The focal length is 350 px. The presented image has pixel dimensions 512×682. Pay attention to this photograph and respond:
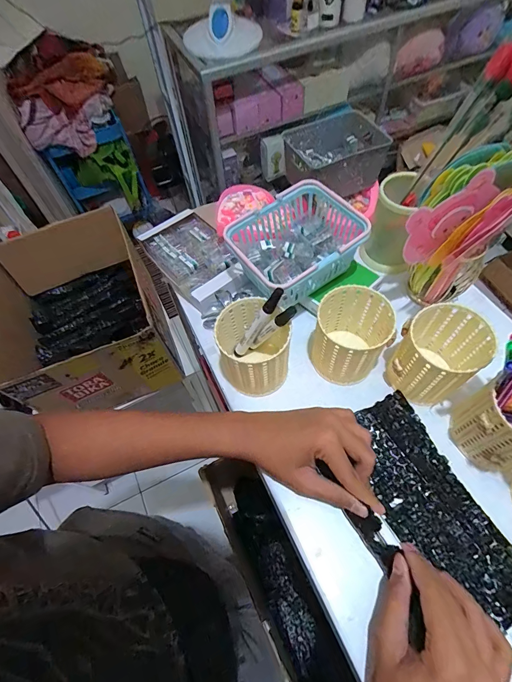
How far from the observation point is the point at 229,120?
3.860ft

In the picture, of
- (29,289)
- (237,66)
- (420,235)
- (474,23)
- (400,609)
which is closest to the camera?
(400,609)

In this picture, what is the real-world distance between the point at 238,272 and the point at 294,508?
475mm

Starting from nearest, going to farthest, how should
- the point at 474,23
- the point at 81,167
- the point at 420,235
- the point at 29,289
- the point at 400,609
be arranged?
the point at 400,609 < the point at 420,235 < the point at 29,289 < the point at 474,23 < the point at 81,167

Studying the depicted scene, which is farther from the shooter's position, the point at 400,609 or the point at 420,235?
the point at 420,235

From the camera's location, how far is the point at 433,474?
381 mm

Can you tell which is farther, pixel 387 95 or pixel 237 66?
pixel 387 95

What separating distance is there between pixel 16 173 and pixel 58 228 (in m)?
1.26

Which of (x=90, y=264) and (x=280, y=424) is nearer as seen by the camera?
(x=280, y=424)

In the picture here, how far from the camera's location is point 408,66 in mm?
1298

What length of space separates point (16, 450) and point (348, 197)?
574mm

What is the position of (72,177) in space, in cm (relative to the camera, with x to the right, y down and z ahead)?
(-92.3, -82.7, 175.0)

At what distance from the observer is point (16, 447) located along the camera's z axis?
1.150 feet

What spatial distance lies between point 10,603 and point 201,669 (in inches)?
8.77

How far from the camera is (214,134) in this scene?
1.21 meters

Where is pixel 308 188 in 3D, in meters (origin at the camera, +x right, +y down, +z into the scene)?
(0.071, -0.207, 0.473)

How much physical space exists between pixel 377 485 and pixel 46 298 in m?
0.90

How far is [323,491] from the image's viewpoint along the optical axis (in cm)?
35.1

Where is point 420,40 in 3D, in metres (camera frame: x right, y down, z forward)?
(0.588, -1.078, 1.244)

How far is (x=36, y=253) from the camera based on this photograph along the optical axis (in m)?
0.82

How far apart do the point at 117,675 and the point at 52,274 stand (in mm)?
827

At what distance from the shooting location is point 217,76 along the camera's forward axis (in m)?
1.03

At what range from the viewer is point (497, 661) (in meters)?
0.28
